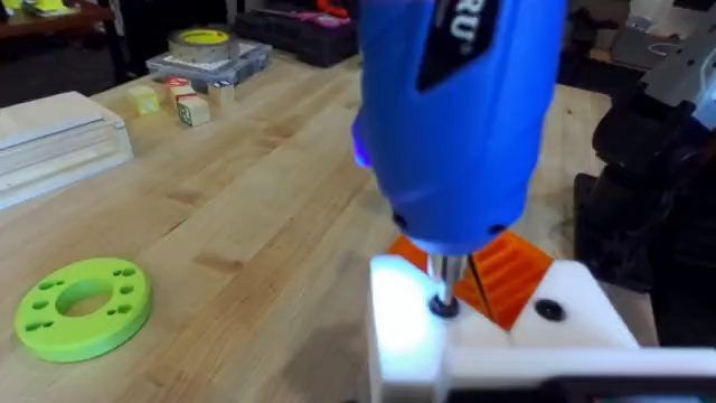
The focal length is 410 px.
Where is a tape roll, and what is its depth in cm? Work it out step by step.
Pixel: (203, 45)
Edges: (169, 46), (236, 46)
Apparent size = 236 - 169 = 67 px
Real size: about 10.6 cm
Depth = focal length * real size / apparent size = 410 * 10.6 / 67 = 64.9 cm
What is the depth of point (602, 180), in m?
0.44
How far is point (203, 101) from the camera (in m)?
0.57
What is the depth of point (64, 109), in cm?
47.2
